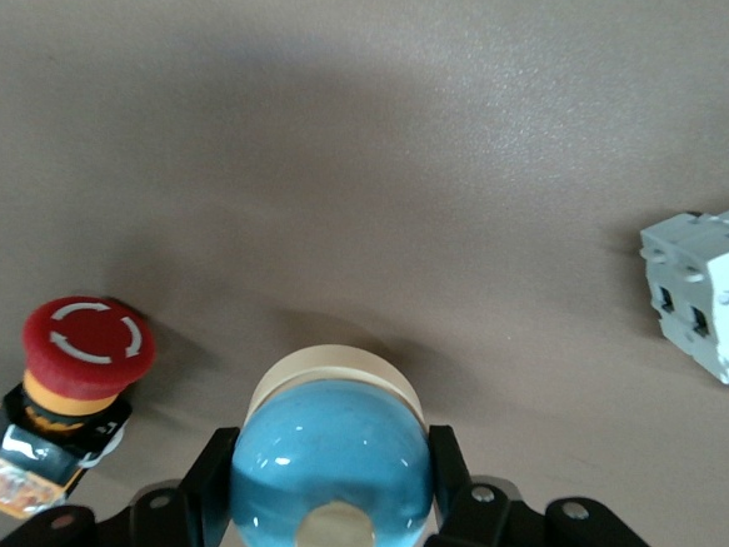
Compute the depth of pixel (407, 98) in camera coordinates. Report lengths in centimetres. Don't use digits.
fourteen centimetres
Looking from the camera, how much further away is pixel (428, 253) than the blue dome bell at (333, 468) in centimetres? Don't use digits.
four centimetres
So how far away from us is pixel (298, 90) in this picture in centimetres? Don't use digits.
fourteen centimetres
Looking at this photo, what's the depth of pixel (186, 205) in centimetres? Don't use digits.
sixteen centimetres
